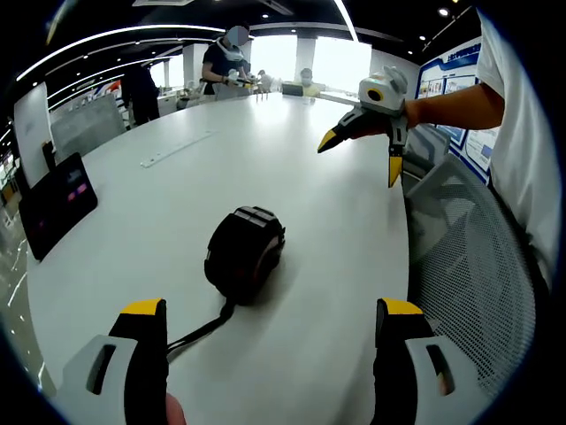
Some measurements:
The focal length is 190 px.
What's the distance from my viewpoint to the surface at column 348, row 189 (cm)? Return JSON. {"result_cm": 36.4}
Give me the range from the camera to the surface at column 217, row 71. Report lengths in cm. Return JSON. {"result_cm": 115.0}
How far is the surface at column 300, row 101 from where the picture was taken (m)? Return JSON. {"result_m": 1.356}
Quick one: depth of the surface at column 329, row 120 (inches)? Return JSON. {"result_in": 33.6}
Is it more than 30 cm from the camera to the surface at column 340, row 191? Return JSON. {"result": true}
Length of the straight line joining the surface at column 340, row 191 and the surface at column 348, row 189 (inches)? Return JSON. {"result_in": 1.1}
